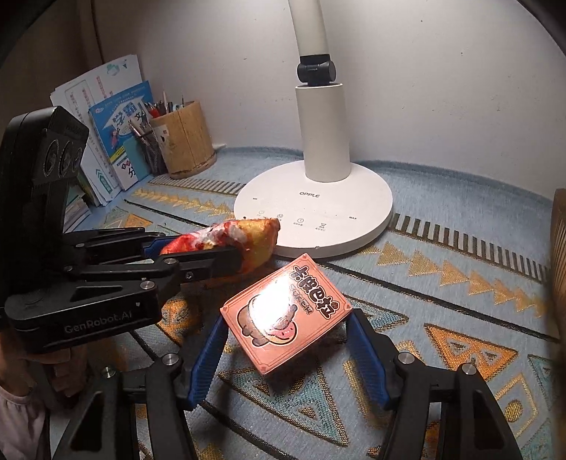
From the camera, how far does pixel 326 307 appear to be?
0.10 m

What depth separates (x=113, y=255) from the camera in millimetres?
137

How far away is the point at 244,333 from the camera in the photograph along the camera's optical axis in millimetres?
98

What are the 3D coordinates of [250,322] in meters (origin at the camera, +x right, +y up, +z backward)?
(-0.015, -0.043, -0.101)

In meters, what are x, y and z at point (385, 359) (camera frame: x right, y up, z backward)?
(0.038, -0.047, -0.070)

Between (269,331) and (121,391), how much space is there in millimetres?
70

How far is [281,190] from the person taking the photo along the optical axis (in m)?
0.23

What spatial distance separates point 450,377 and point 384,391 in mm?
29

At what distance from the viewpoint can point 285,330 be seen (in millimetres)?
99

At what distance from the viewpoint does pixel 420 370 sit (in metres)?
0.06

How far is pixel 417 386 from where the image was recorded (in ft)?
0.17

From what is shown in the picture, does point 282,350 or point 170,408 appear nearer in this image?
point 170,408

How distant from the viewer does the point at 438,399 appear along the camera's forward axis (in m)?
0.05

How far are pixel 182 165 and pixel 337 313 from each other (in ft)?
1.14

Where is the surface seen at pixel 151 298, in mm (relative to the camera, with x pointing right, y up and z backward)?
(-58, -29, -87)

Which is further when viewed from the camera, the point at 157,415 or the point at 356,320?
the point at 356,320

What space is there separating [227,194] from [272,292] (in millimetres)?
186

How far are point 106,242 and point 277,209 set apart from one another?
146 millimetres

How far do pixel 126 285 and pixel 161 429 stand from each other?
0.07 metres

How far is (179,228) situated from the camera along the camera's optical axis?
0.24m

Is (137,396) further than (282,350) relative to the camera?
No
